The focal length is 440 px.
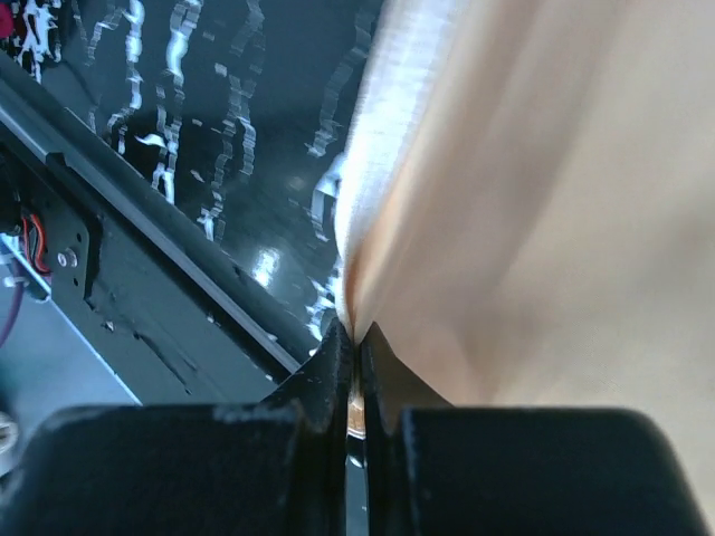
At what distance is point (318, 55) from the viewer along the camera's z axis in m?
0.167

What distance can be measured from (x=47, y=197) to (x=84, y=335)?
108 mm

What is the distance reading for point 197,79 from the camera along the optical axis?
0.672ft

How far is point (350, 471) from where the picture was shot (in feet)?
0.255

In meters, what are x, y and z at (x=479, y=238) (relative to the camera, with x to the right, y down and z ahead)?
(0.041, -0.012, 0.153)

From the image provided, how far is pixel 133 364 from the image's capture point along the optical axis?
0.306 m

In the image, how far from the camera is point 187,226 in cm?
24.3

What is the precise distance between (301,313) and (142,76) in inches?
5.87

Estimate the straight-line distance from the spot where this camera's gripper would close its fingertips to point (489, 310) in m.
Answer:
0.050

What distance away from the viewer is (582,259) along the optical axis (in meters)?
0.137

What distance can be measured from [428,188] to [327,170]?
0.047m

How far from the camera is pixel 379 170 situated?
0.513 ft

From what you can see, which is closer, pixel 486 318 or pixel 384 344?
pixel 384 344

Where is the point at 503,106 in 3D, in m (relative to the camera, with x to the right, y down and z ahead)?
(0.045, -0.053, 0.138)

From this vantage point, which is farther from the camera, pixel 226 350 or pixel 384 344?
pixel 226 350

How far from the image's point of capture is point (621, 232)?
5.10 inches

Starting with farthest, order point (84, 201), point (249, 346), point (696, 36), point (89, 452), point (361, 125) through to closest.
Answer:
1. point (84, 201)
2. point (249, 346)
3. point (361, 125)
4. point (696, 36)
5. point (89, 452)

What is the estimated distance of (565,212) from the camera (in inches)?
5.36

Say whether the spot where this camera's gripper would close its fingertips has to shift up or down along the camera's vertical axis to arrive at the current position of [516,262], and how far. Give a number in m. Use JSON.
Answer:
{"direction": "up", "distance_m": 0.023}

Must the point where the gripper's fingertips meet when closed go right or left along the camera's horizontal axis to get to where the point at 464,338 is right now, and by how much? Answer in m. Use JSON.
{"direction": "right", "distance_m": 0.041}

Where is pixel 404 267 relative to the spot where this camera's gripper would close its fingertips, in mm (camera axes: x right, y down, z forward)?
(18, -21, 18)

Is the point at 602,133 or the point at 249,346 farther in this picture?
the point at 249,346

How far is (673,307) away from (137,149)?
260 mm

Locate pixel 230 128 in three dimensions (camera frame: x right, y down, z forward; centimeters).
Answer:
(-6.1, -6.7, 20.2)

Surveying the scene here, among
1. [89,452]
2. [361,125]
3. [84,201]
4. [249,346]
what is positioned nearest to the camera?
[89,452]

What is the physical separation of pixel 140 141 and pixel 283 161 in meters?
0.106

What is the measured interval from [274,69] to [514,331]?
0.140 m
